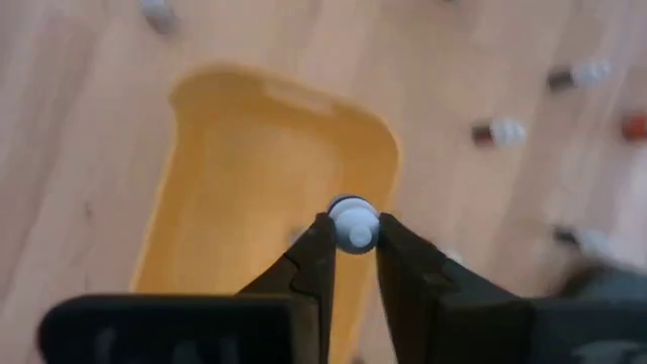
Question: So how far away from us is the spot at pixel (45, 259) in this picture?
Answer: About 0.227 metres from the camera.

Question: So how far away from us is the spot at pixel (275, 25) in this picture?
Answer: About 0.257 metres from the camera.

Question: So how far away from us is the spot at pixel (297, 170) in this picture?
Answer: About 0.265 metres from the camera.

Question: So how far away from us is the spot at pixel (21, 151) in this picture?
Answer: About 0.222 metres from the camera.

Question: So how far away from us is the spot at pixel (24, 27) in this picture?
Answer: About 0.222 metres from the camera.

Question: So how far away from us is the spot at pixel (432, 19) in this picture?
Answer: About 0.294 metres from the camera.

